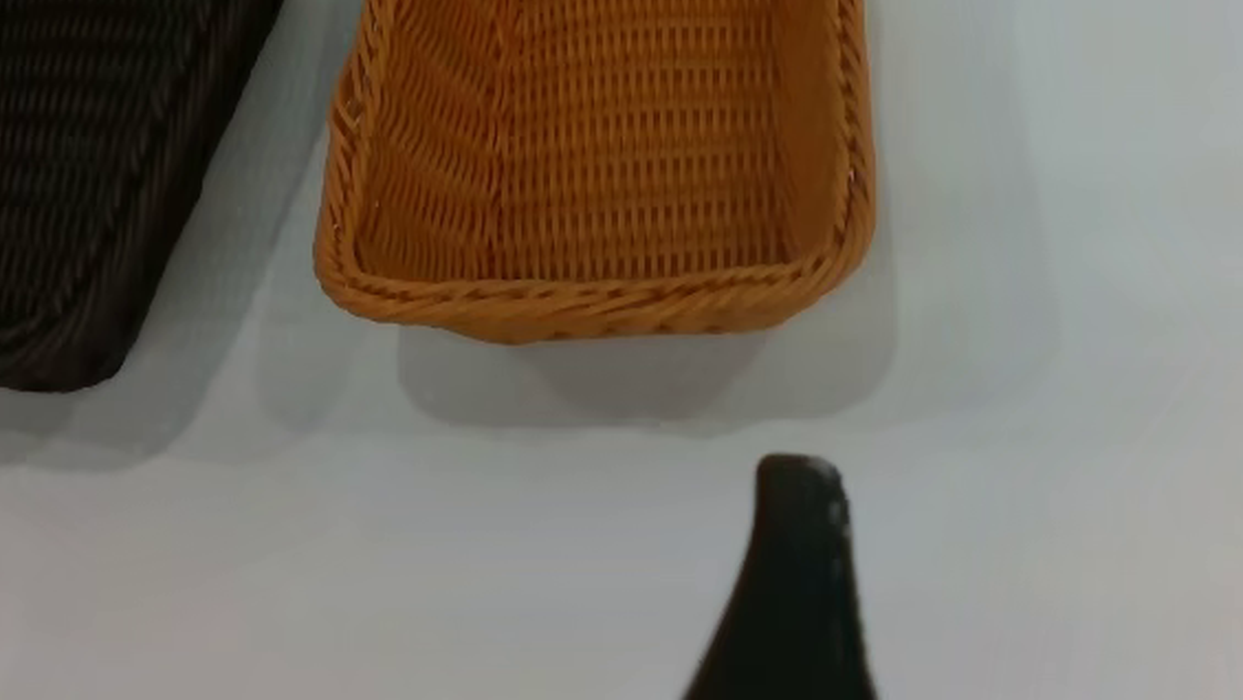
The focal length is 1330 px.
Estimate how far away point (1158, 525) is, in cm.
46.1
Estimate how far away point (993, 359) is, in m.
0.50
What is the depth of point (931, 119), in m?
0.56
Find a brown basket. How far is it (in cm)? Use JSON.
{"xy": [617, 20], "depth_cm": 59.9}
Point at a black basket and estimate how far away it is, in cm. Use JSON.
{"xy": [100, 64], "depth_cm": 62.8}
